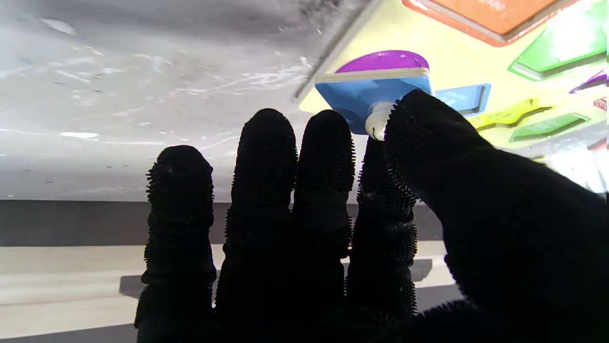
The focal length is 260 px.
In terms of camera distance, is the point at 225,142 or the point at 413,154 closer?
the point at 413,154

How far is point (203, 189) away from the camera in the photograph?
96 millimetres

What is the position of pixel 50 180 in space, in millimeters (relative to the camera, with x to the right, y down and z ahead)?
(-246, 6, 252)

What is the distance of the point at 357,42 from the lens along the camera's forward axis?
0.331 ft

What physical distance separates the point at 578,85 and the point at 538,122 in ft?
0.17

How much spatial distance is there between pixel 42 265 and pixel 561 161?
64.0 cm

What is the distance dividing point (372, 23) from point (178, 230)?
0.10 m

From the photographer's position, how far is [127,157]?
209mm

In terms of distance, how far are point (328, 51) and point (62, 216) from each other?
1.298 feet

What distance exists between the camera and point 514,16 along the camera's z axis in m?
0.09

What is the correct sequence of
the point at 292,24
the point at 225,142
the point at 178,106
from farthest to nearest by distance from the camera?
the point at 225,142
the point at 178,106
the point at 292,24

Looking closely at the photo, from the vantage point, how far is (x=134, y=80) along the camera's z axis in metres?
0.12

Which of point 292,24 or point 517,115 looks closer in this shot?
point 292,24

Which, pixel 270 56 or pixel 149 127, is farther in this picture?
pixel 149 127

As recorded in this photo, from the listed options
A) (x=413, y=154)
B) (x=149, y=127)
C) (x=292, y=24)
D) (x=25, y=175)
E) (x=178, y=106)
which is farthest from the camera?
(x=25, y=175)

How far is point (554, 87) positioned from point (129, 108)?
236 millimetres

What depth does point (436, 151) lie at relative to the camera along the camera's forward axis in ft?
0.22

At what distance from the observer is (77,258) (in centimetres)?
32.4

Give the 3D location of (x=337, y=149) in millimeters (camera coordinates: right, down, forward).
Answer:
(14, -9, 96)

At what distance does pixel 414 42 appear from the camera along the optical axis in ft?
0.34

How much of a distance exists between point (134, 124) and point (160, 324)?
0.12 meters

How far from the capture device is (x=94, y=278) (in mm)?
326

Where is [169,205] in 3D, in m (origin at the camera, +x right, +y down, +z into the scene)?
(-0.046, 0.011, 0.091)
